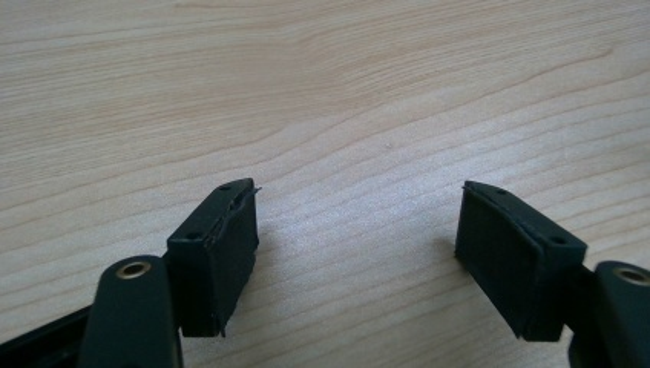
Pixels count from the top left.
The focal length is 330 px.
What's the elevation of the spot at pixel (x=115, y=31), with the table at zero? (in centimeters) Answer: 0.0
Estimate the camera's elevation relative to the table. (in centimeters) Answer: 10.3
